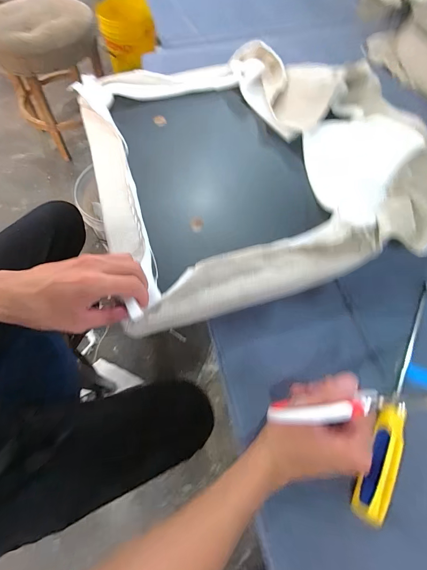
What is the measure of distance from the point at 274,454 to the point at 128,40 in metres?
1.966

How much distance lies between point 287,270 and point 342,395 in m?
0.143

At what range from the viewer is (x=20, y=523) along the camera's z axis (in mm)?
416

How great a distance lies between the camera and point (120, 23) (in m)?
1.418

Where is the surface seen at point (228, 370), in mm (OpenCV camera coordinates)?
(16, 101, 417)

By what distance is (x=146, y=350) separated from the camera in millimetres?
1164

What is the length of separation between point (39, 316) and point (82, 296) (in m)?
0.046

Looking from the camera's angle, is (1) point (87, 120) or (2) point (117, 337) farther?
(2) point (117, 337)

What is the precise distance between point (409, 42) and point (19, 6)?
1420 millimetres

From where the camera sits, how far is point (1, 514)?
15.66 inches

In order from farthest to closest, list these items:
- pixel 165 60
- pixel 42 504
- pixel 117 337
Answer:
pixel 117 337 > pixel 165 60 > pixel 42 504

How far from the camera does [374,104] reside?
1.641ft

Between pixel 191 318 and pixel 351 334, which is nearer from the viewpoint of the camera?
pixel 191 318

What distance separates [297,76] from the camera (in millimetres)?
471

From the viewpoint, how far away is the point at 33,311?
0.286m

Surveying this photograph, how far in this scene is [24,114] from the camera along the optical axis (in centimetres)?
123.8

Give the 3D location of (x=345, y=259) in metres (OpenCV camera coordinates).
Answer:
(0.163, -0.038, 0.405)

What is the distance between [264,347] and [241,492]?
159 mm

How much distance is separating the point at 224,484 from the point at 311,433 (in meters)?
0.094

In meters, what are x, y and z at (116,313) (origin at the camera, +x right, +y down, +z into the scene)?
(-0.107, 0.027, 0.334)

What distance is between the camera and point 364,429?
13.14 inches

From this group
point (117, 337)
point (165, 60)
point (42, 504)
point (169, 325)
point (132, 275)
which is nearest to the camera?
point (132, 275)
